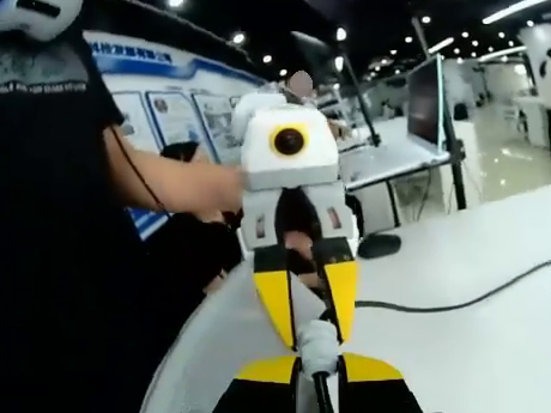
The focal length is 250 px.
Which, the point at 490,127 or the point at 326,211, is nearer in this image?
the point at 326,211

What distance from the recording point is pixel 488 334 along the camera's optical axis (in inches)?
8.40

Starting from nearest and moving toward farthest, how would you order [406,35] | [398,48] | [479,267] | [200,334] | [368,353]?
[200,334], [368,353], [479,267], [406,35], [398,48]

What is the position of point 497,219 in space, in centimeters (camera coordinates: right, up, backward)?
(49.8, -1.5, -41.1)

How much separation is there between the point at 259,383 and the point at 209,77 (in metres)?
3.253

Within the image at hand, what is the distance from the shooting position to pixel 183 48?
2.335 metres

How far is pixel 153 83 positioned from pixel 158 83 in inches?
2.40

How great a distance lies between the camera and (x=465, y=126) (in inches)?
58.15

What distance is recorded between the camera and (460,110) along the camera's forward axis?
13.848ft

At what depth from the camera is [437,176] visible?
1917 millimetres

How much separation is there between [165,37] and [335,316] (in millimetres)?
2918

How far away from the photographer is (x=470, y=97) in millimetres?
3974

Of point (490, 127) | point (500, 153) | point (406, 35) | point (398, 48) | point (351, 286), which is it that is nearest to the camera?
point (351, 286)

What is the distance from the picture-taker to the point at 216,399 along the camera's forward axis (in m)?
0.211

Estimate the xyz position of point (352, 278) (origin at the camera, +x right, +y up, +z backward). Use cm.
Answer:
(4.8, -4.5, -14.8)

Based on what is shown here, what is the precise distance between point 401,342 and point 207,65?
3360 mm

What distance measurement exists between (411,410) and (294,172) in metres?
0.156

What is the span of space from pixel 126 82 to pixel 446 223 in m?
2.146

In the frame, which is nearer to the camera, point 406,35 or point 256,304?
point 256,304

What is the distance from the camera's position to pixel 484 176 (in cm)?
221.8

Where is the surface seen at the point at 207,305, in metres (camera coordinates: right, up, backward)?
(-0.087, -0.121, -0.291)

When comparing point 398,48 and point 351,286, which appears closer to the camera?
point 351,286

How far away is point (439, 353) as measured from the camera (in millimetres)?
234
